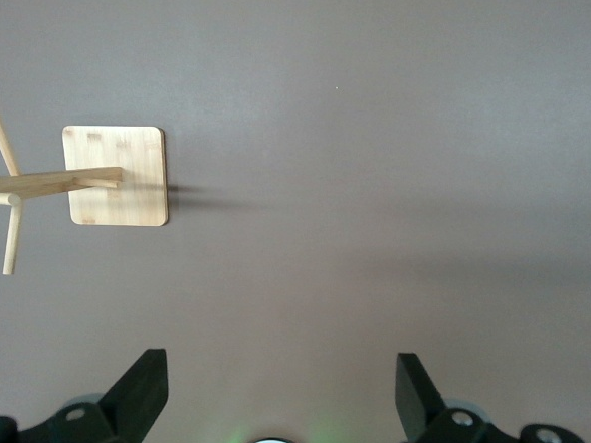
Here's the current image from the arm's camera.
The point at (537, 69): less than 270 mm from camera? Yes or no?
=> no
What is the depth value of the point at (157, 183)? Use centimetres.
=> Around 63.2 cm.
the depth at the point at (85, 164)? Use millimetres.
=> 633 mm, roughly.
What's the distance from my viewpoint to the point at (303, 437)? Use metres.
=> Roughly 0.715 m from the viewpoint.
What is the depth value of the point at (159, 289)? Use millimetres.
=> Maybe 675 mm.
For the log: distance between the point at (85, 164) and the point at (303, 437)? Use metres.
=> I'd say 0.611 m.
